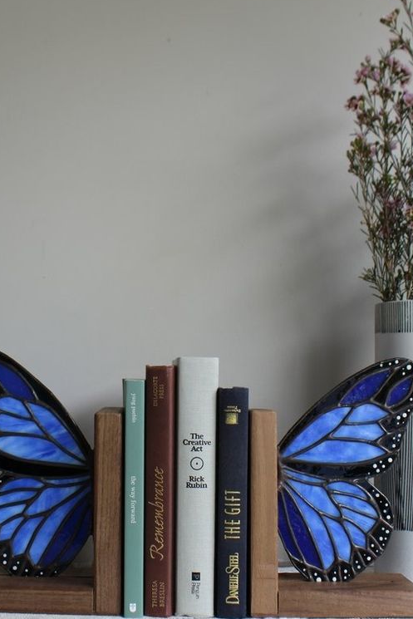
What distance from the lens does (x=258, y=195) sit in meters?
1.14

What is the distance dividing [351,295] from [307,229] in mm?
128

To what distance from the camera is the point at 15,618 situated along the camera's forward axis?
0.80 metres

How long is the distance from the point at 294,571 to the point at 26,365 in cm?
51

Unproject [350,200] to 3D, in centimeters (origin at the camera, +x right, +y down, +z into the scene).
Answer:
(23, -17, 115)

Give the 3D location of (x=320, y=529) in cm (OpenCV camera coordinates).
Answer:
(14, 27, 86)

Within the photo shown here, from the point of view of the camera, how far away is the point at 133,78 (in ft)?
3.72

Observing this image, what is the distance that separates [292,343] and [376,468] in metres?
0.29

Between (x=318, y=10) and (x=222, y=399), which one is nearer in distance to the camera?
(x=222, y=399)

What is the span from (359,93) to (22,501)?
820 mm

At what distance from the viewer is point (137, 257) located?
43.8 inches

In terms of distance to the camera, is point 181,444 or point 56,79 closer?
point 181,444

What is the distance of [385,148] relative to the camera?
103cm

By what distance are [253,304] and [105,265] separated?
24 centimetres

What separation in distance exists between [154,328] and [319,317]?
0.87 feet

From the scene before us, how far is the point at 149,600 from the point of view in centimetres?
82

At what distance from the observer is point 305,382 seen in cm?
112

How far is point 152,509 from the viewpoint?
2.73 ft

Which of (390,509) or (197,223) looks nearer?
(390,509)

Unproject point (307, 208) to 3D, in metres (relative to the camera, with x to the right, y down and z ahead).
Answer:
(0.16, -0.16, 1.15)

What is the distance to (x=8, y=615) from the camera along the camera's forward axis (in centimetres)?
81
